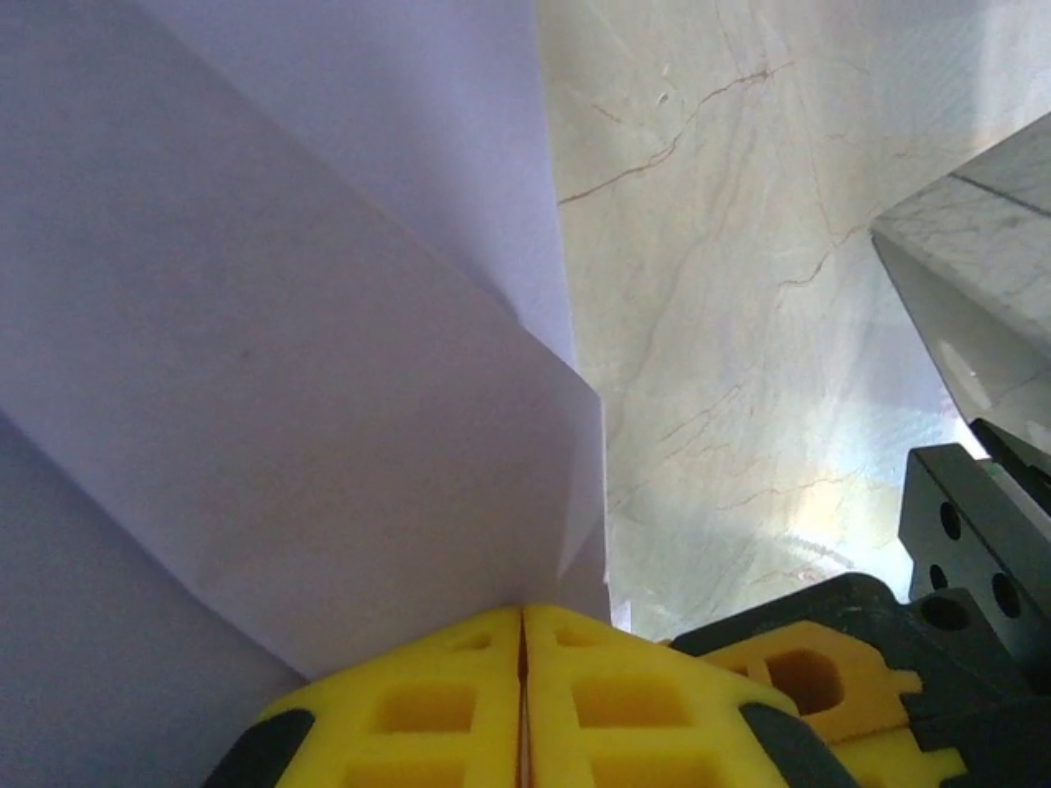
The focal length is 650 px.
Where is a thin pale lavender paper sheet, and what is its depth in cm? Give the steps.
Location: (304, 411)
Opposite edges: (130, 532), (387, 221)
Size in the image = √((387 − 130)² + (532 − 221)²) = 403 px
Actual size ≈ 3.9 cm
Distance from the camera = focal length × actual size ÷ size in the image = 650 × 3.9 ÷ 403 = 6.3 cm
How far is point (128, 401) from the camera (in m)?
0.055
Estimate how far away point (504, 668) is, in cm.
7.1
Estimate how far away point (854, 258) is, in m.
0.179
